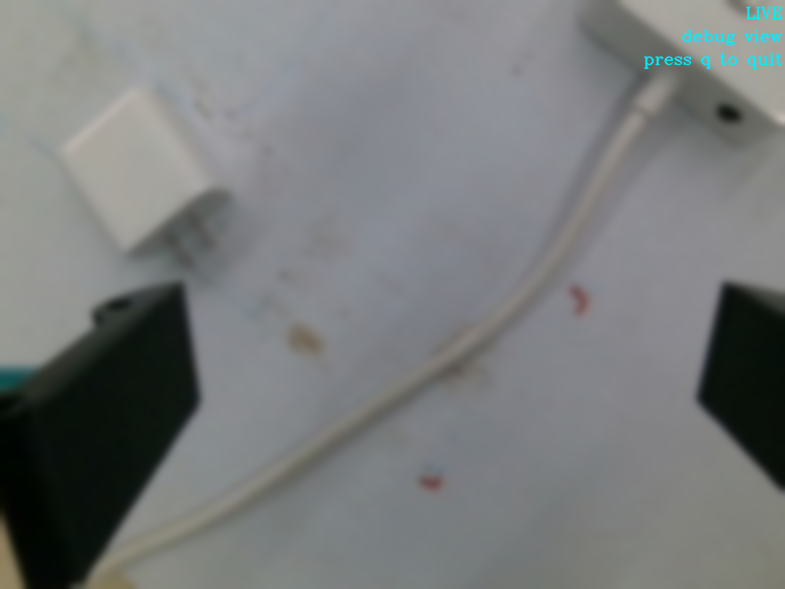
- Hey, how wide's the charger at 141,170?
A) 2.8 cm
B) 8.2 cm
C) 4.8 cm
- C)
